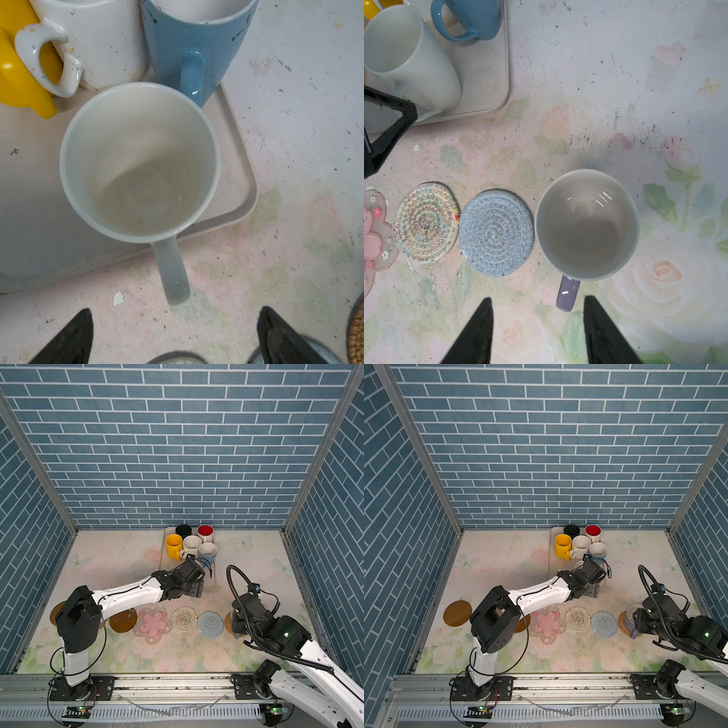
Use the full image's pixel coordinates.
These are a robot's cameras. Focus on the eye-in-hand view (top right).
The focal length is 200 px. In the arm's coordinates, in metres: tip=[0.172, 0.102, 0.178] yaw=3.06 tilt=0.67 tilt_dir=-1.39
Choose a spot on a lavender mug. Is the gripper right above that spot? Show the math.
Lavender mug: pixel (586, 223)
Going straight down, the gripper lands at: (554, 271)
Error right in the image ≈ 0.033 m
Error up in the image ≈ 0.040 m
Image right, in the arm's axes = (cos(yaw), sin(yaw)) = (cos(3.06), sin(3.06)) = (-0.997, 0.082)
Image up, in the arm's axes = (-sin(yaw), cos(yaw)) = (-0.082, -0.997)
Move = error right × image right + error up × image up = 0.033 × (-0.997, 0.082) + 0.040 × (-0.082, -0.997) = (-0.036, -0.037) m
Target = tip + move = (0.172, 0.102) + (-0.036, -0.037) = (0.136, 0.065) m
Distance to move = √((-0.036)² + (-0.037)²) = 0.052 m
Lined up (within 0.02 m)? 0.052 ≥ 0.02, so no
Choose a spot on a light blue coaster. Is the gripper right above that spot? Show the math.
Light blue coaster: pixel (496, 232)
Going straight down, the gripper lands at: (554, 271)
Error right in the image ≈ -0.087 m
Error up in the image ≈ 0.030 m
Image right, in the arm's axes = (cos(yaw), sin(yaw)) = (cos(3.06), sin(3.06)) = (-0.997, 0.082)
Image up, in the arm's axes = (-sin(yaw), cos(yaw)) = (-0.082, -0.997)
Move = error right × image right + error up × image up = -0.087 × (-0.997, 0.082) + 0.030 × (-0.082, -0.997) = (0.084, -0.037) m
Target = tip + move = (0.172, 0.102) + (0.084, -0.037) = (0.256, 0.065) m
Distance to move = √(0.084² + (-0.037)²) = 0.092 m
Lined up (within 0.02 m)? 0.092 ≥ 0.02, so no
